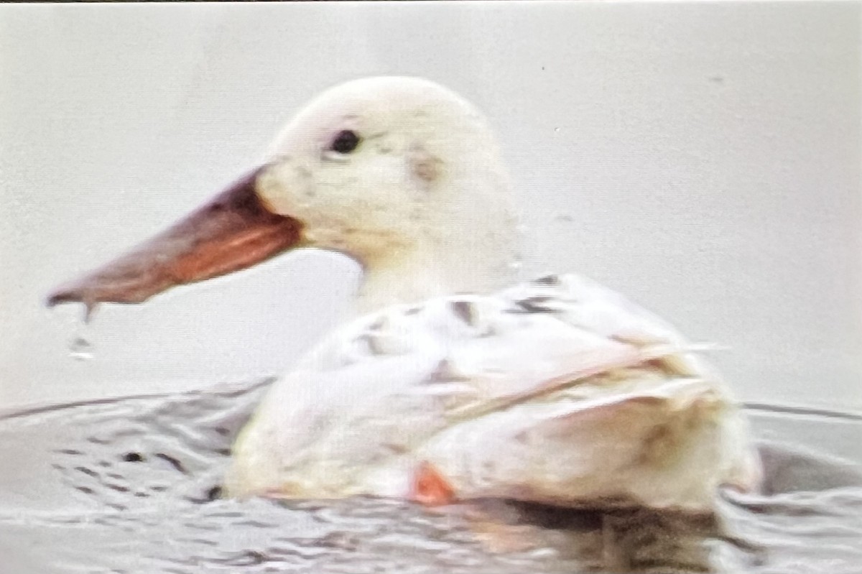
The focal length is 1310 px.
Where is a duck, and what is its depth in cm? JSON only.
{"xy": [440, 330], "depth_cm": 40.7}
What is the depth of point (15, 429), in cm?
41.7
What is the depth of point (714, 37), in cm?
42.5
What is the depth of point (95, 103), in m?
0.428
